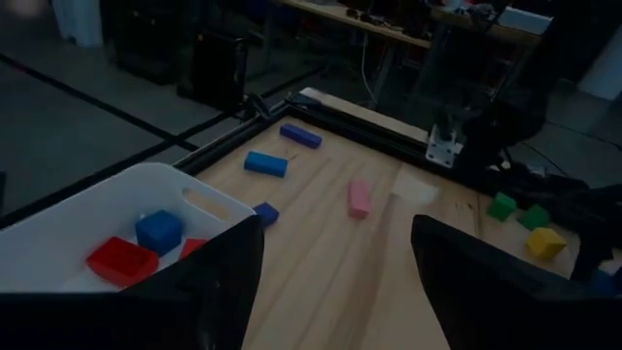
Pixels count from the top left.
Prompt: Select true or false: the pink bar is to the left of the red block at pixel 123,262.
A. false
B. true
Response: A.

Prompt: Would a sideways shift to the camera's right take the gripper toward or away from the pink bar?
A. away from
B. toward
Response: B.

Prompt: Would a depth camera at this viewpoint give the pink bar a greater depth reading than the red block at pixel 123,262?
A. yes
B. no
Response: A.

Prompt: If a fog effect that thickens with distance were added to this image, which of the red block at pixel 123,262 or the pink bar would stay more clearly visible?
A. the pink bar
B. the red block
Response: B.

